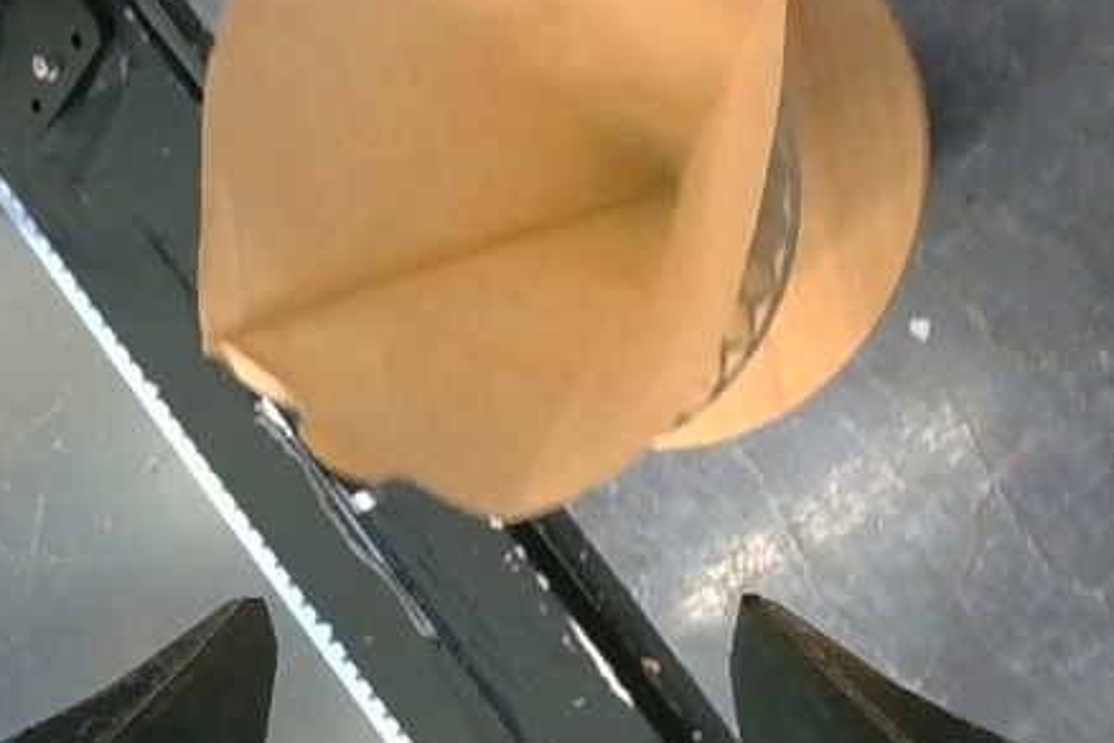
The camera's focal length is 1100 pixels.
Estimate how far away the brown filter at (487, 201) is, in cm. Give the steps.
Physical size ≈ 13.7 cm
Opposite edges: (204, 201), (921, 201)
Apparent size = 921 - 204 = 717 px
Depth = focal length · physical size / apparent size = 1100 · 13.7 / 717 = 21.0 cm
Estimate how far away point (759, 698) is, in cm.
13.4
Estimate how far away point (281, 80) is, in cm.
18.3
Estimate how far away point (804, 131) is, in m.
0.221
